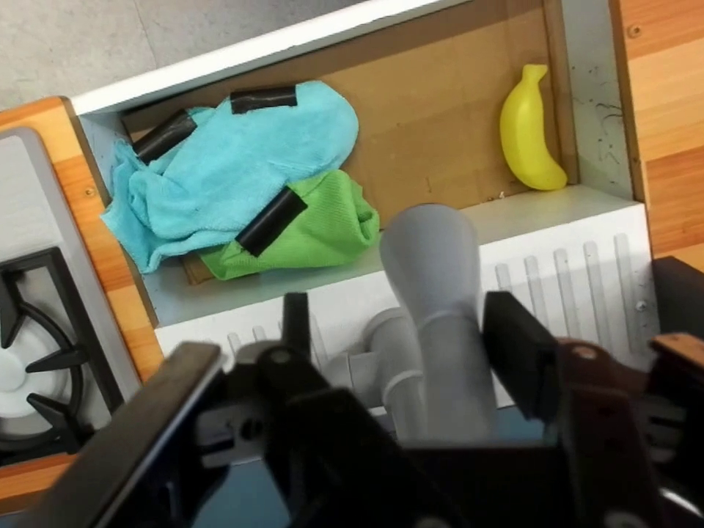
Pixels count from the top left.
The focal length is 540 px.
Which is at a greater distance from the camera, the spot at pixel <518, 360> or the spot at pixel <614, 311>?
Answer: the spot at pixel <614, 311>
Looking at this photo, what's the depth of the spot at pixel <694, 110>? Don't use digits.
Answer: thirty-two centimetres
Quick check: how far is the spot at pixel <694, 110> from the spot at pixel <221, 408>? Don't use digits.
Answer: thirty-three centimetres
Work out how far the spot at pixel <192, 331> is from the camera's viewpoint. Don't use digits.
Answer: thirty-six centimetres
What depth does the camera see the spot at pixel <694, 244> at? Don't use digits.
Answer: thirty-four centimetres
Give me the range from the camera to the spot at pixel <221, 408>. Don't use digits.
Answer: eleven centimetres
